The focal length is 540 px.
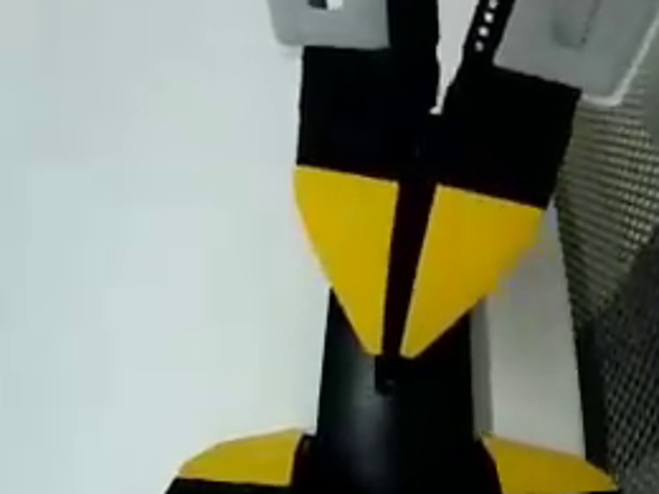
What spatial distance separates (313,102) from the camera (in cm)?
9.4

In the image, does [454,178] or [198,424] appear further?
[198,424]

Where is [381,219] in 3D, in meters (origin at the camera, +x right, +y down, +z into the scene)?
(0.010, -0.005, 0.101)

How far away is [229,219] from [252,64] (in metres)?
0.081

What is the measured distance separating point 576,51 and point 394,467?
8.8 cm

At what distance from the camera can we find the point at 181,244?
0.175m

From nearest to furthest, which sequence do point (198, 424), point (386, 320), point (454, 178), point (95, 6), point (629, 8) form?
point (629, 8) → point (454, 178) → point (386, 320) → point (198, 424) → point (95, 6)

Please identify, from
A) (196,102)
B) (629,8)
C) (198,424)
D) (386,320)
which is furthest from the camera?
(196,102)

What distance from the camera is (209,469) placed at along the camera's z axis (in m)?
0.093

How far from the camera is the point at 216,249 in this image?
172mm

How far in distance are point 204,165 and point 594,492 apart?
0.163 meters

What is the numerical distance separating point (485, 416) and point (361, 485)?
4.4cm

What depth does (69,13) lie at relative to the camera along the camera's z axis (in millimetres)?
272

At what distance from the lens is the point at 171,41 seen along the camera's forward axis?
0.786ft

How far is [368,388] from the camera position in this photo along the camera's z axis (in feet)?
0.384

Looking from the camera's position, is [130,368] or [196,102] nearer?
[130,368]

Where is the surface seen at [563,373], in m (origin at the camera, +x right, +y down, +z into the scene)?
(0.063, 0.037, 0.135)

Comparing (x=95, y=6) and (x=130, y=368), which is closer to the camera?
(x=130, y=368)

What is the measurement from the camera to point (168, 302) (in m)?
0.164

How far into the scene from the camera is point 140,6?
10.38 inches

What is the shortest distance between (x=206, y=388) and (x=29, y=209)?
0.361 feet

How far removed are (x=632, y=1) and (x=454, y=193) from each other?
46 millimetres

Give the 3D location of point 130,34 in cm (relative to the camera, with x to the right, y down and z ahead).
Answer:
(-10.7, -10.6, 24.9)
